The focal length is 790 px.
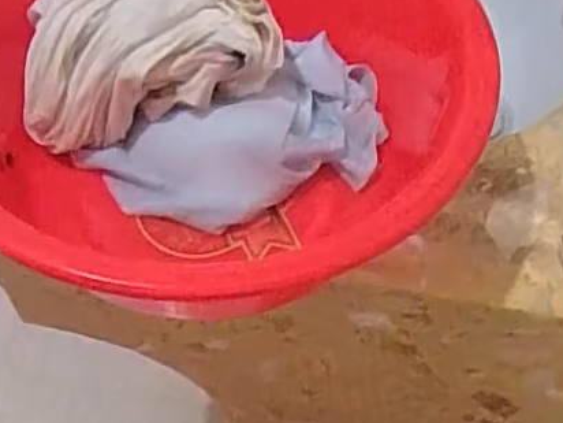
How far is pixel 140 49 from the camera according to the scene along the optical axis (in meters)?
0.47

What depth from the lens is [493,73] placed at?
415mm

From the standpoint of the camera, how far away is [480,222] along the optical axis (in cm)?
52.3

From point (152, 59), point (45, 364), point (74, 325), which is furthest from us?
point (45, 364)

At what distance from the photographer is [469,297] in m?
0.48

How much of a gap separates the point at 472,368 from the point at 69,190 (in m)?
0.33

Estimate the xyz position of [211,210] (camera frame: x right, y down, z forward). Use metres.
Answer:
(-0.044, -0.001, 0.491)

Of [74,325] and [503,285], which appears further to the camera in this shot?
[74,325]

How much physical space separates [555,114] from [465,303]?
18.6 centimetres

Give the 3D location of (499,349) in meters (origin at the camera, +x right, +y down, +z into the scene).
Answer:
(0.156, 0.099, 0.577)

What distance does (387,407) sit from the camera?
27.83 inches

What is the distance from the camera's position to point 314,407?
738 millimetres

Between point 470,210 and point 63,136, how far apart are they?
0.27 meters

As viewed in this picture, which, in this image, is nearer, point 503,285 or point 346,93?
point 503,285

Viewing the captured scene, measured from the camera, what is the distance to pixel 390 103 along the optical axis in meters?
0.59

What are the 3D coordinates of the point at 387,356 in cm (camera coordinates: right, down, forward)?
(8.2, 11.3, 62.0)

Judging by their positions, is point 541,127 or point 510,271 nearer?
point 510,271

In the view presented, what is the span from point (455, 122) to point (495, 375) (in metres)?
0.28

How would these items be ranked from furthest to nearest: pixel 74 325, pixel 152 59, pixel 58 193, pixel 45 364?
pixel 45 364 > pixel 74 325 > pixel 58 193 > pixel 152 59

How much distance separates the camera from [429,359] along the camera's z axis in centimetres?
61.0

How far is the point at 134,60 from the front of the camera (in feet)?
1.54

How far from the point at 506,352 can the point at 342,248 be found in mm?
273

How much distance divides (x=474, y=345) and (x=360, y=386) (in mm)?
136
